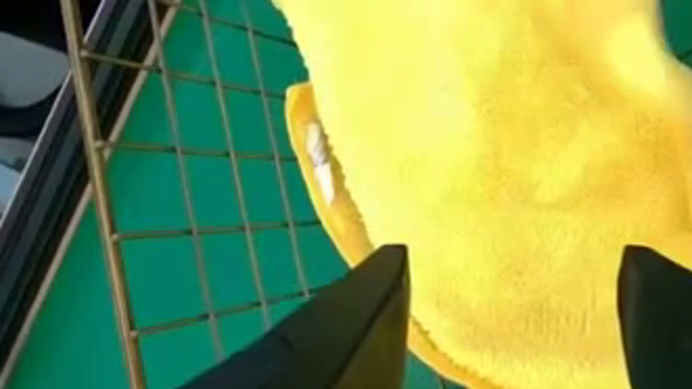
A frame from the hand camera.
What distance is the yellow towel at (x=494, y=141) from the camera at? Use mm. Reply in plain English.
Around 280 millimetres.
Compute the depth of the point at (x=122, y=245) in camera coordinates. Use mm. Reply in plain English.
Depth: 357 millimetres.
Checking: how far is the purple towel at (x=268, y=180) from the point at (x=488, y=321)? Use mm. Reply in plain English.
I don't see the purple towel anywhere in the frame.
